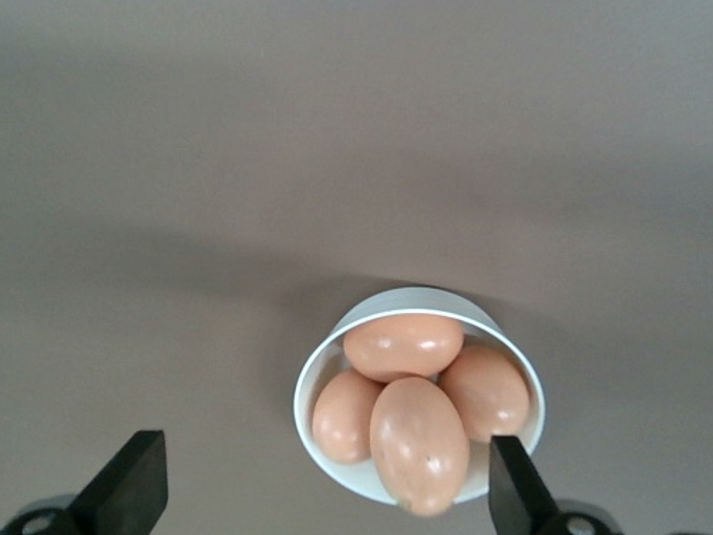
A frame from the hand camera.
how far is the spot at pixel x=491, y=279 from the eggs at pixel x=417, y=440 in real life
They're about 8.8 centimeters apart.
How far into the scene is the eggs at pixel x=417, y=440, counting from the camera?
About 23.9 centimeters from the camera.
i need the depth for the bowl at pixel x=414, y=299
That's 25.9 centimeters.
Please verify whether the lens is less than 60 centimeters from the spot at pixel x=605, y=266. Reply YES or NO.
YES
Give the depth of the spot at pixel x=491, y=279 relative to the camera.
Somewhere near 27.6 centimeters.
